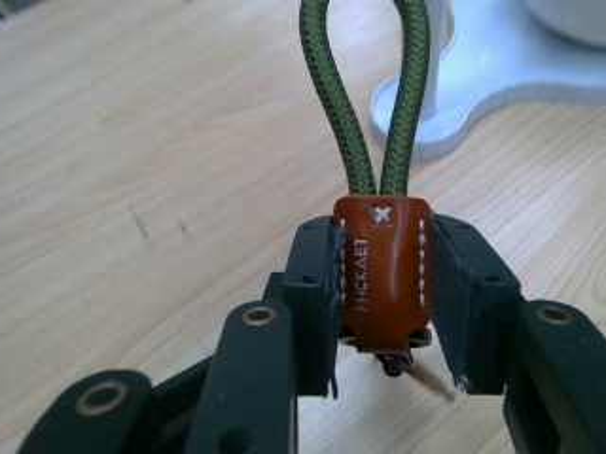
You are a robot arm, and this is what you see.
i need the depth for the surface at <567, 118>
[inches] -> 9.2 inches
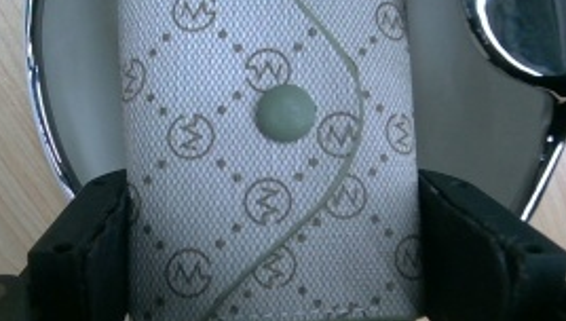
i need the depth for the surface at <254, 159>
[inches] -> 3.3 inches
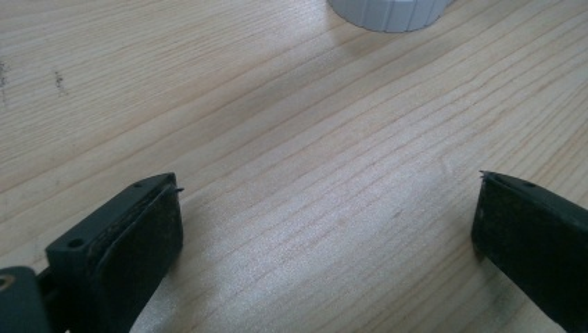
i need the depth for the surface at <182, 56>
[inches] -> 5.2 inches
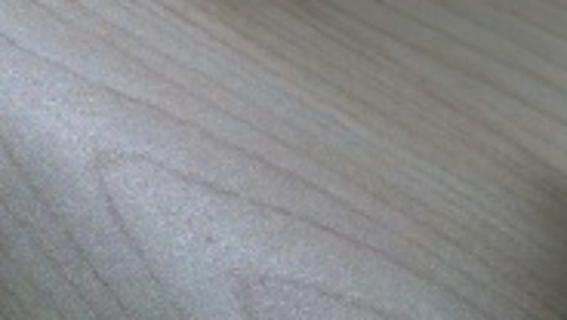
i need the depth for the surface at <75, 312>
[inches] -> 3.6 inches
